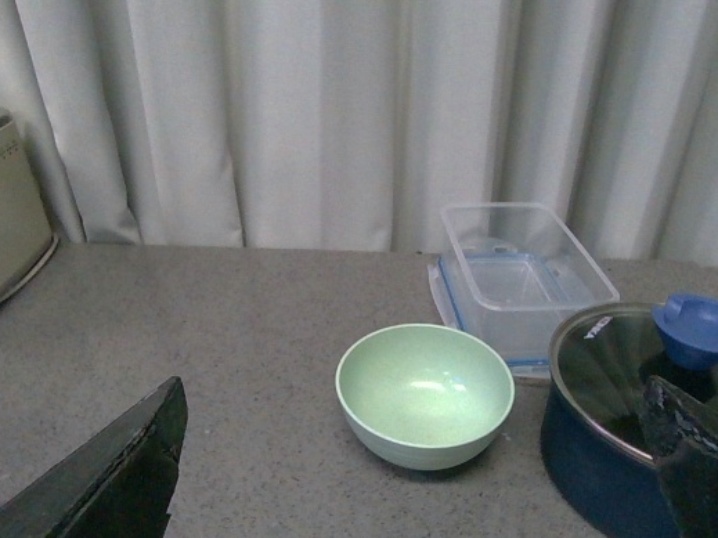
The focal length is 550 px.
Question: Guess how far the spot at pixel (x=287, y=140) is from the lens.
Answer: ~635 mm.

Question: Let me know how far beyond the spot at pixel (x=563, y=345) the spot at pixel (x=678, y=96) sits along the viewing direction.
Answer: ~192 mm.

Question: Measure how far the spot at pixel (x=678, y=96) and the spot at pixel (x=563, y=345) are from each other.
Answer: ~366 mm.

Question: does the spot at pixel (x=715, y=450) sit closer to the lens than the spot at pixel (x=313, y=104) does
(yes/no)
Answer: Yes.

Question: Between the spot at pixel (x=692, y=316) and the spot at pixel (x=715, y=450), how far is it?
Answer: ~316 mm.

